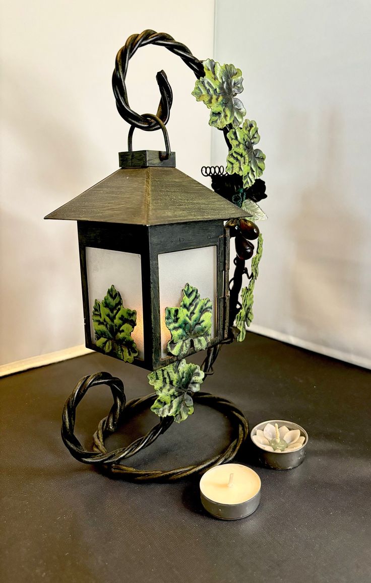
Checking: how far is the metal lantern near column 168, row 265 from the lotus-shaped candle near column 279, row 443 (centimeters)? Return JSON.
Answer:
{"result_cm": 15.2}
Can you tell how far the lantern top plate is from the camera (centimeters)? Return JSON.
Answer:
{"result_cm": 39.4}
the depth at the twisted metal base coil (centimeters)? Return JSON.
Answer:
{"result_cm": 45.4}
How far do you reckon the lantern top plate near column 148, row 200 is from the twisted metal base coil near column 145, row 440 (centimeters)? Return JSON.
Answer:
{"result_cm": 16.7}
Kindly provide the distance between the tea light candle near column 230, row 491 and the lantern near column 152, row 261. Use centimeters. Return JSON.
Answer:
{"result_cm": 15.2}
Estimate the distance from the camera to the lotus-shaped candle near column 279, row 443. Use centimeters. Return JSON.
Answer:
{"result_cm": 45.9}
